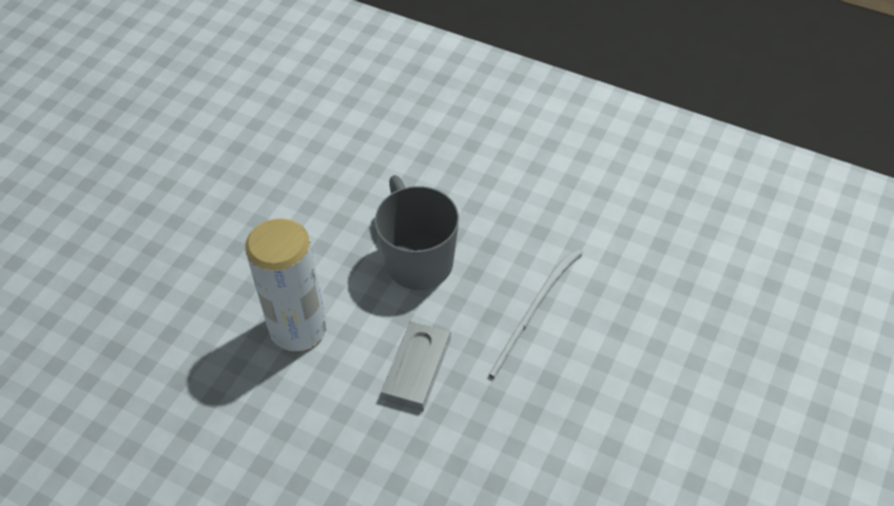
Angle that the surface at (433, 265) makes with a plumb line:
5 degrees
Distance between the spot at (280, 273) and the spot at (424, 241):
8 inches
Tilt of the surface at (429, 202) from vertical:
5 degrees
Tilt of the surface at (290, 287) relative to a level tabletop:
90 degrees
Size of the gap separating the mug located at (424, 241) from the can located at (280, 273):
3 inches
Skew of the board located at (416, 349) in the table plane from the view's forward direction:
20 degrees
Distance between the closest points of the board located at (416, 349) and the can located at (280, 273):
3 inches
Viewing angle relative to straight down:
37 degrees
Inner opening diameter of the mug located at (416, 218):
3 inches
